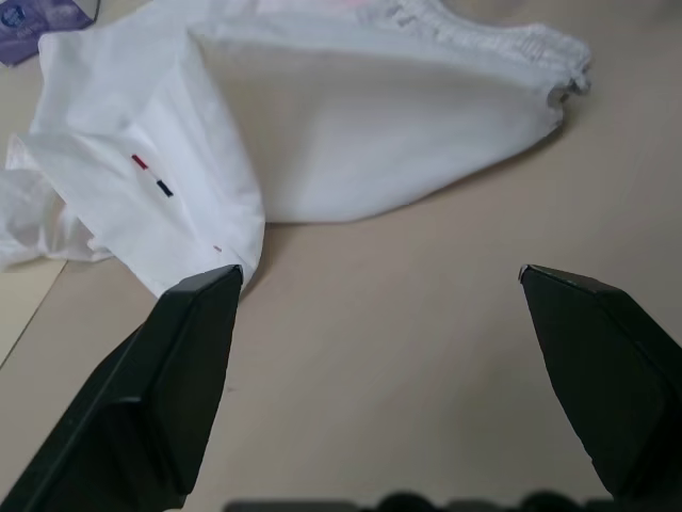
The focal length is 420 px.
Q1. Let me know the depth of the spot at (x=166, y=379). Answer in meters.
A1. 0.061 meters.

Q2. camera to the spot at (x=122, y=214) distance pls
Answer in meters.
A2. 0.242 meters.

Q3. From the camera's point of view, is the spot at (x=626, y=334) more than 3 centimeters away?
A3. Yep.

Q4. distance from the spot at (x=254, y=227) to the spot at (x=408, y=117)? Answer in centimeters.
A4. 9.0 centimeters.

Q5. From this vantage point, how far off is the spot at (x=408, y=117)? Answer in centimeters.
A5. 19.4 centimeters.

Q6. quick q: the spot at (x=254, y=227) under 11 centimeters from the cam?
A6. Nope.

